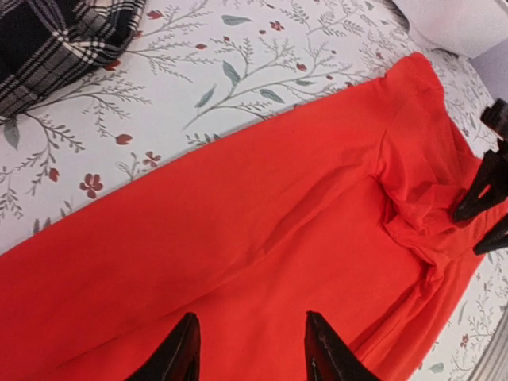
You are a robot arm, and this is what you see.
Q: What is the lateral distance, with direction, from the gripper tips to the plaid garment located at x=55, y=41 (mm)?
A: Left 129mm.
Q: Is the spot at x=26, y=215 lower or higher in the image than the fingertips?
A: Higher.
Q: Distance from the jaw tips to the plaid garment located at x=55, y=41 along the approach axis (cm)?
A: About 9.3cm.
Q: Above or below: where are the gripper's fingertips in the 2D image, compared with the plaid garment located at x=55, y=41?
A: Below.
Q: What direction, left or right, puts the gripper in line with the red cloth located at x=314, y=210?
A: Right.
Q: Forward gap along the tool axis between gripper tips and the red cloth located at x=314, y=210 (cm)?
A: About 10.7cm.
